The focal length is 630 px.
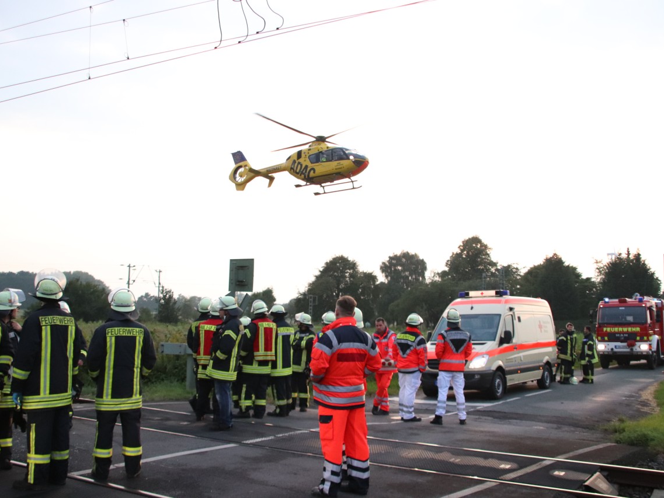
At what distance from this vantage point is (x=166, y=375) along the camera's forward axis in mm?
17490

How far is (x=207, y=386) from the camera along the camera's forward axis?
10.4 m

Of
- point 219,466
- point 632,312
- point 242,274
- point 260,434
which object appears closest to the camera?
point 219,466

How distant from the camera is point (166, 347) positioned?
1398 centimetres

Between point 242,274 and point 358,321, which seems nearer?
point 358,321

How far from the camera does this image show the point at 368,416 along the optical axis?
12.1 metres

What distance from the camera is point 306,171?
22.1 meters

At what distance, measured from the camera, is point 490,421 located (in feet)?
37.8

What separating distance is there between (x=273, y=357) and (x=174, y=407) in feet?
9.35

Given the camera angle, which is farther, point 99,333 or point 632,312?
point 632,312

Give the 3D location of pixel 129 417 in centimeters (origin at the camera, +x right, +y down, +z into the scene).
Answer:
(-213, 177, 657)

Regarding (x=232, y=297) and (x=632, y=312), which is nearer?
(x=232, y=297)

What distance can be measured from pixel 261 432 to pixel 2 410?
12.5 feet

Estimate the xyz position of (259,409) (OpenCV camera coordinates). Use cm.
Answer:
(-130, 286, 1111)

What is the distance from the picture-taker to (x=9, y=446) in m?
7.08

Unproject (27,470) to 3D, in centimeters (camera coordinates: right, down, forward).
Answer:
(-299, 217, 611)

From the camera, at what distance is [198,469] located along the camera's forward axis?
7041mm

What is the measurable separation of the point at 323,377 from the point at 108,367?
227 centimetres

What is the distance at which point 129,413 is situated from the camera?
658 cm

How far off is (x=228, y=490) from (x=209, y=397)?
17.9ft

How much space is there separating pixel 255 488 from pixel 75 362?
2.34 meters

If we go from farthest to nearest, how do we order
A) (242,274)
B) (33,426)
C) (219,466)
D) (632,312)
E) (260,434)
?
1. (632,312)
2. (242,274)
3. (260,434)
4. (219,466)
5. (33,426)

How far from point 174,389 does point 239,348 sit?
233 inches
